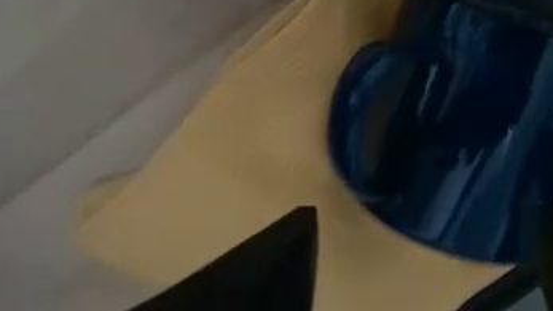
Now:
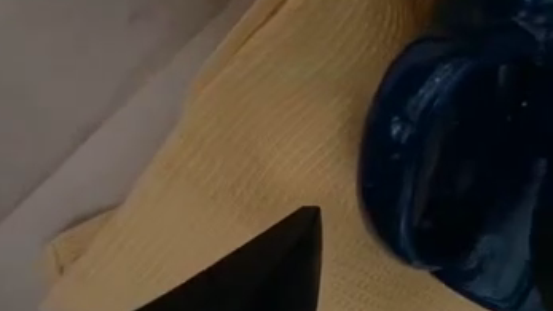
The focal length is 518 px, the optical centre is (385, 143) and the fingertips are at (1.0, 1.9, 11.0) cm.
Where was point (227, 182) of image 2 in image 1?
[229, 151]
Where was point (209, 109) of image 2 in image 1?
[220, 98]
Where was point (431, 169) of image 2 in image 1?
[379, 134]
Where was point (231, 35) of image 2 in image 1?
[246, 46]
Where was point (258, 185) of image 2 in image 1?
[254, 153]
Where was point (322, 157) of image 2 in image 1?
[302, 136]
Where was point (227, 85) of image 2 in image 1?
[239, 78]
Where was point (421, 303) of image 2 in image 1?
[379, 247]
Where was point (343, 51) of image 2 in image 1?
[324, 63]
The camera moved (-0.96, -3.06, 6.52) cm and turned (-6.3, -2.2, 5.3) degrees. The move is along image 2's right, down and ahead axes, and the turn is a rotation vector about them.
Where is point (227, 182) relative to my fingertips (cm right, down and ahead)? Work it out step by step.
Same point in image 1: (229, 151)
Lens distortion: small
Corrected for the turn = (229, 151) rotated by (6.3, 2.2, -5.3) degrees = (249, 108)
Disparity in y = 108 - 182 = -74 px
Pixels from centre = 108 - 143 = -35 px
Depth = (focal length × move down - pixels from centre × move ahead) / disparity = (518 × (-3.06) - (-35) × 6.52) / (-74) = (-1585.08 - (-228.2)) / (-74) = -1356.88 / (-74) = 18.3 cm
Right of the camera = (x - centre x) × depth / focal length = (227 - 385) × 18.3 / 518 = -5.6 cm
Down from the camera = (y - centre y) × depth / focal length = (182 - 143) × 18.3 / 518 = 1.4 cm
Offset = (right, down, depth) - fingertips = (-5.6, 1.4, 18.3) - (1.0, 1.9, 11.0) = (-6.6, -0.5, 7.3) cm
Between the fingers? no
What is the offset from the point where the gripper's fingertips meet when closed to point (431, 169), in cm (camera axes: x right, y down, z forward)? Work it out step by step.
Same point in image 1: (379, 134)
Lens distortion: small
Corrected for the turn = (379, 134) rotated by (6.3, 2.2, -5.3) degrees = (395, 76)
Disparity in y = 76 - 169 = -93 px
Pixels from centre = 76 - 143 = -67 px
Depth = (focal length × move down - pixels from centre × move ahead) / disparity = (518 × (-3.06) - (-67) × 6.52) / (-93) = (-1585.08 - (-436.84)) / (-93) = -1148.24 / (-93) = 12.3 cm
Right of the camera = (x - centre x) × depth / focal length = (431 - 385) × 12.3 / 518 = 1.1 cm
Down from the camera = (y - centre y) × depth / focal length = (169 - 143) × 12.3 / 518 = 0.6 cm
Offset = (right, down, depth) - fingertips = (1.1, 0.6, 12.3) - (1.0, 1.9, 11.0) = (0.1, -1.3, 1.3) cm
Between the fingers? no
